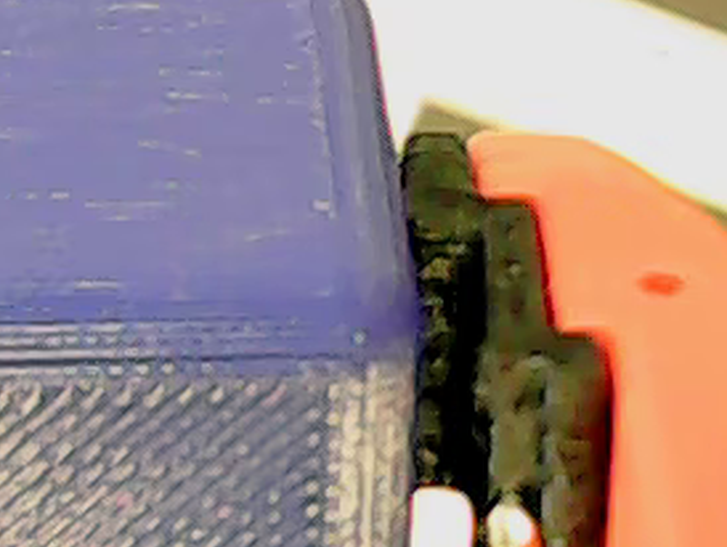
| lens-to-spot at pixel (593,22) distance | 0.172 m |
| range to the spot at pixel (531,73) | 0.175 m |
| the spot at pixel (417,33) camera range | 0.173 m |
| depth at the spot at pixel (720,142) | 0.177 m |
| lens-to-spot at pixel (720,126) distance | 0.176 m |
